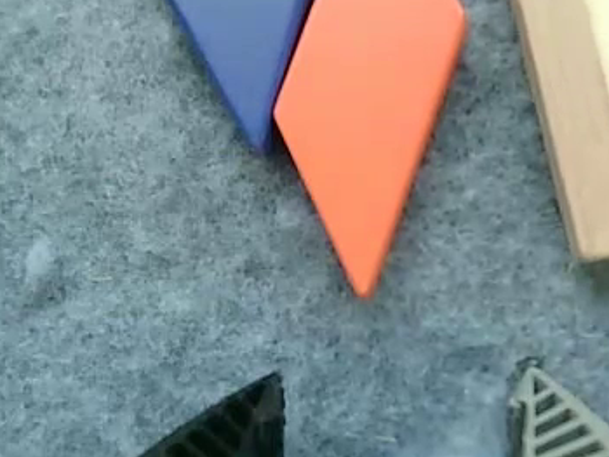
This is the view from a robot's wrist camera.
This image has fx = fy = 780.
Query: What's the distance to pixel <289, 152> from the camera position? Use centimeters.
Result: approx. 13.7 centimeters
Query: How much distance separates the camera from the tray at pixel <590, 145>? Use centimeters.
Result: approx. 12.1 centimeters
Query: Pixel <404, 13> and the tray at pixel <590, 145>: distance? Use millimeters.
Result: approx. 35 millimeters
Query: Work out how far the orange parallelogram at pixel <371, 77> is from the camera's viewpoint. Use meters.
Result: approx. 0.126 meters
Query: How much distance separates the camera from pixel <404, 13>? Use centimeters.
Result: approx. 12.6 centimeters
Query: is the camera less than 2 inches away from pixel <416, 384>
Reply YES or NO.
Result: NO
